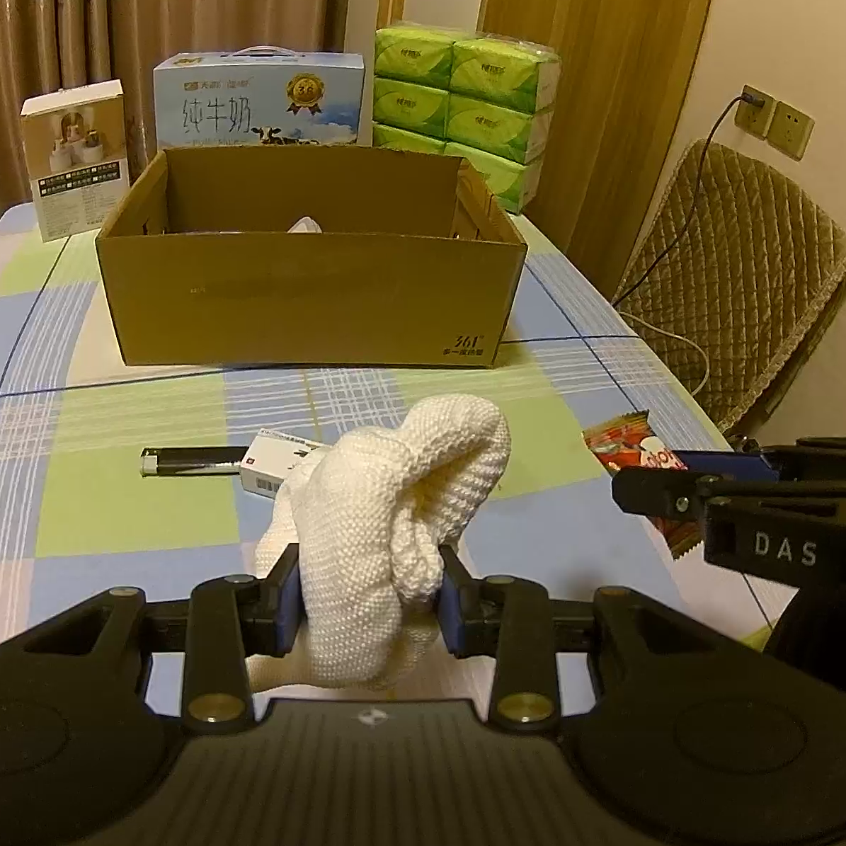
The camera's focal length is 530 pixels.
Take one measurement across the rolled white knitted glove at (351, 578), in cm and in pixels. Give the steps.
Physical size ≈ 8.3 cm
Opposite edges: (308, 684), (425, 399)
Size in pixels = √((425 − 308)² + (684 − 399)²) = 308 px
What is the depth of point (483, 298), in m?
0.414
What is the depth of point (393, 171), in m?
0.522
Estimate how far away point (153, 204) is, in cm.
45.2
